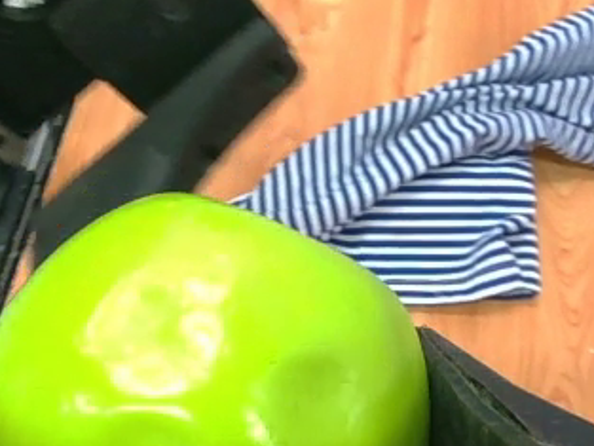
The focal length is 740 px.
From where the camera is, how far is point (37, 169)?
1.762ft

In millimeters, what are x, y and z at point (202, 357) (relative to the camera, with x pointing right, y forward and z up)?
(-13, 99, -18)

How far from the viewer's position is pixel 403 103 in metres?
0.539

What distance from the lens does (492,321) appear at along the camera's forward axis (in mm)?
513

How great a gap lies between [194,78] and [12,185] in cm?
34.9

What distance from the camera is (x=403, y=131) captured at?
0.542 m

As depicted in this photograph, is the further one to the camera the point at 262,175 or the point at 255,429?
the point at 262,175

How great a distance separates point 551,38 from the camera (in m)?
0.563

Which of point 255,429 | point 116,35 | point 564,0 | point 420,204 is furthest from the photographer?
point 564,0

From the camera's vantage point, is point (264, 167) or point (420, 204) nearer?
point (420, 204)

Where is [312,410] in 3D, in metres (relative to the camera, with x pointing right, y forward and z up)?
(0.002, 0.102, -0.026)

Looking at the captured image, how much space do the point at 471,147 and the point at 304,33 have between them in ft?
0.603

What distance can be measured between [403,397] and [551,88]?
18.86 inches

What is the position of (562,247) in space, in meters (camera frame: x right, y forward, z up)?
(0.189, 0.544, -0.018)

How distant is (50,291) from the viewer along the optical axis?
0.358 feet

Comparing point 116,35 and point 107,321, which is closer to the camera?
point 107,321

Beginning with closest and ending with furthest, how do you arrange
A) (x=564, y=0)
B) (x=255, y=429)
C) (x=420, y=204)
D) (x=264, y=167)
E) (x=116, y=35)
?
(x=255, y=429), (x=116, y=35), (x=420, y=204), (x=264, y=167), (x=564, y=0)

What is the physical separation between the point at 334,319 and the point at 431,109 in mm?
452

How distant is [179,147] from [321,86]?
1.294 ft

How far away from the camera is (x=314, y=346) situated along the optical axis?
0.105m

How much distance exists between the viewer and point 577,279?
0.534 m

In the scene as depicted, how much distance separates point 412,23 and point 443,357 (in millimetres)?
543

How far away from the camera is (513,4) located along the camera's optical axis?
650 mm
